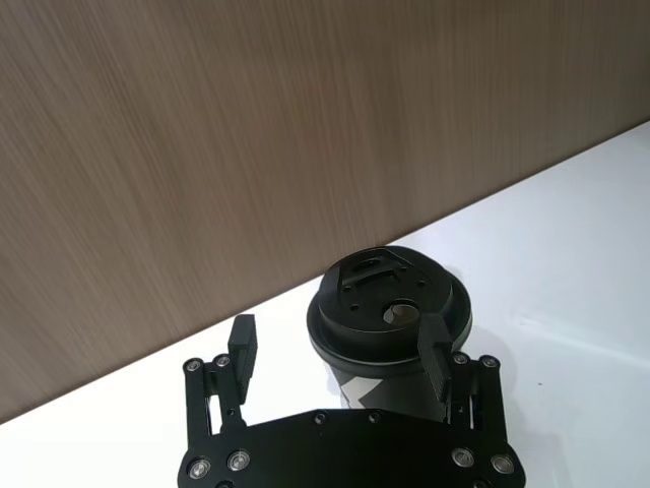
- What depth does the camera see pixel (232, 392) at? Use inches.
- Around 5.8 in.
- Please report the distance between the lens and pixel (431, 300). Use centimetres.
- 19.2 cm from the camera.
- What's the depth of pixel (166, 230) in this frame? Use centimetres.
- It's roughly 33.9 cm from the lens.
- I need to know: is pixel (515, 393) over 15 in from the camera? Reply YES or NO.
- NO
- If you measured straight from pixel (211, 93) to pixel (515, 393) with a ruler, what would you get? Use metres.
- That's roughly 0.308 m.
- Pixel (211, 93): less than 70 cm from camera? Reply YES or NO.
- YES
